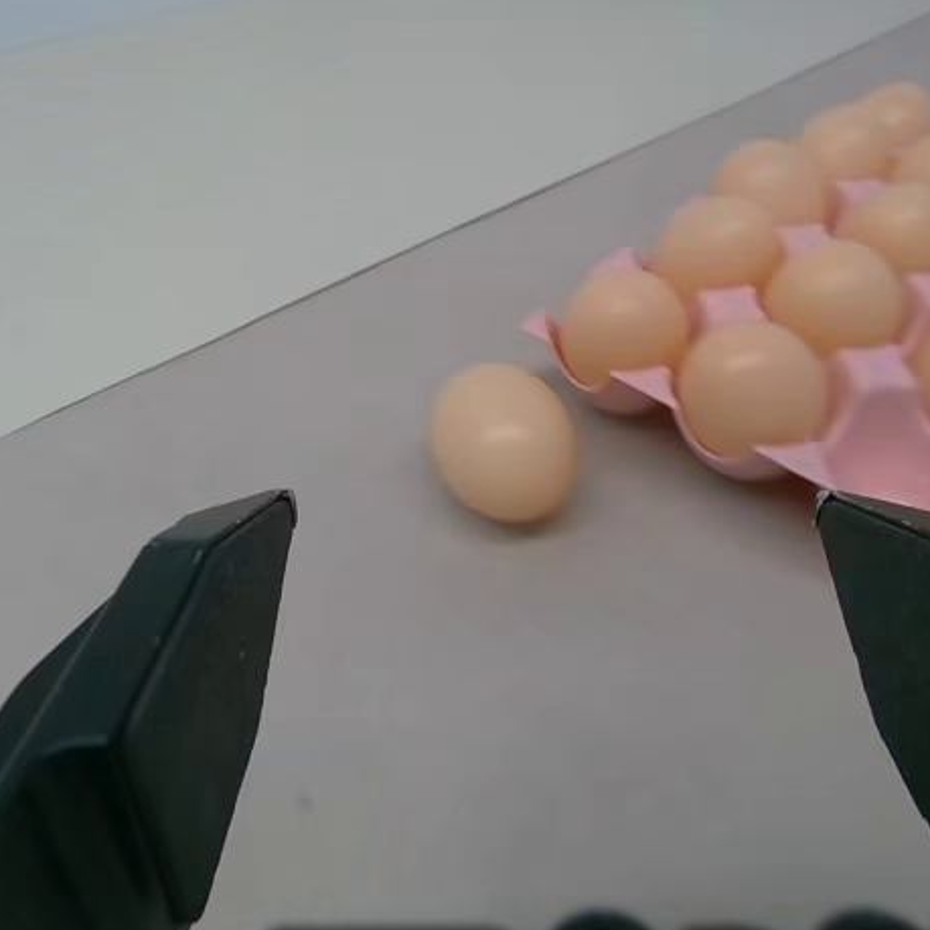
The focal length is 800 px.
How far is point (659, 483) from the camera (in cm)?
22.5
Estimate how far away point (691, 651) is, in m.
0.19
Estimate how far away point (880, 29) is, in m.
0.48
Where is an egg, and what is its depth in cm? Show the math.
Pixel: (505, 442)
Endpoints: (503, 363), (503, 523)
Apparent span = 523 - 363 = 160 px
Physical span ≈ 4.3 cm
Depth = focal length · physical span / apparent span = 800 · 4.3 / 160 = 21.5 cm
